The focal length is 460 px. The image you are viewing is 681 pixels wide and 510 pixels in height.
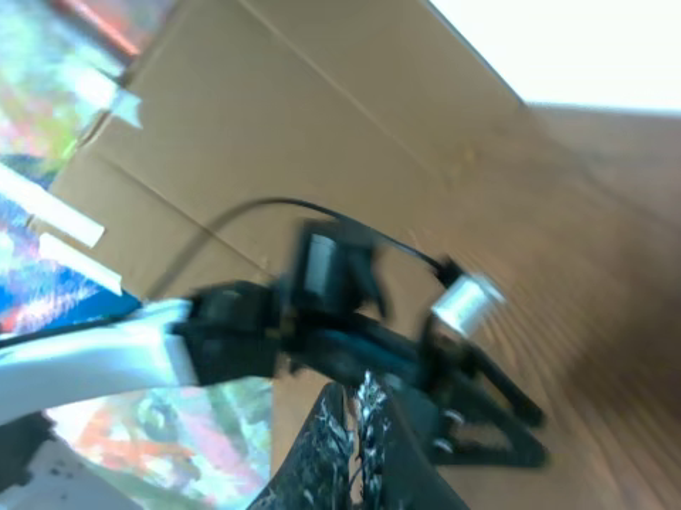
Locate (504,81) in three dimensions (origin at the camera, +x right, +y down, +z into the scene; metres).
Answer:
(0.325, -0.344, 0.904)

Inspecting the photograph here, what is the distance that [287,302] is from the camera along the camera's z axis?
35.4 centimetres

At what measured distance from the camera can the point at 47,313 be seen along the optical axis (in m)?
0.979

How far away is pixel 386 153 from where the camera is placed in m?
0.930

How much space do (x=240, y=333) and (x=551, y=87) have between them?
2.356ft

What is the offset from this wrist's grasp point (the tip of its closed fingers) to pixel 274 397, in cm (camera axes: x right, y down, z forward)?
(-14.1, 27.1, 89.2)

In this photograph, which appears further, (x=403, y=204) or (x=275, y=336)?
(x=403, y=204)

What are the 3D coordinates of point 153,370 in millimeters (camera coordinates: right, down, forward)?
(-139, 86, 343)

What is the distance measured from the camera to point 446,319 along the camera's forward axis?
324 millimetres

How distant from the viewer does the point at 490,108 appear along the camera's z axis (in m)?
0.919

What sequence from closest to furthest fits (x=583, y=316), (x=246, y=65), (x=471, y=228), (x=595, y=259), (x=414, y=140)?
(x=583, y=316) → (x=595, y=259) → (x=471, y=228) → (x=246, y=65) → (x=414, y=140)

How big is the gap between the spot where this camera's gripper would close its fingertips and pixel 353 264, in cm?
24.8

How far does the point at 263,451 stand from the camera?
1.155 metres

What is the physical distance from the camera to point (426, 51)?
0.871 meters

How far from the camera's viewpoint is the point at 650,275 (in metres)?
0.439

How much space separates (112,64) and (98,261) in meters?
0.389

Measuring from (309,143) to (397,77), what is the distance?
21.2 centimetres

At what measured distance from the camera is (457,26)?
865mm

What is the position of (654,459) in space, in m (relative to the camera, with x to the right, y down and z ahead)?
(0.235, 0.153, 0.340)

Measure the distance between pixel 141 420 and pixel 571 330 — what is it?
3.291 ft

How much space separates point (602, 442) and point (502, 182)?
0.490 meters

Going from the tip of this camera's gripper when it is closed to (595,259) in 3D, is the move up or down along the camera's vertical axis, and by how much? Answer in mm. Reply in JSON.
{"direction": "up", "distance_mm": 29}

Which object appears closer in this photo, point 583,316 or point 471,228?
point 583,316

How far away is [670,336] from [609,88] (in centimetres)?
41.6

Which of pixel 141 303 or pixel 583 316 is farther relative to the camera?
pixel 141 303

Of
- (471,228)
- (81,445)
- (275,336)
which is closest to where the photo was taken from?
(275,336)

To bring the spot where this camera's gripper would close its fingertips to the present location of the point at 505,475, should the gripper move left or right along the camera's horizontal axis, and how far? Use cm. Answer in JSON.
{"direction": "right", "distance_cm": 15.6}
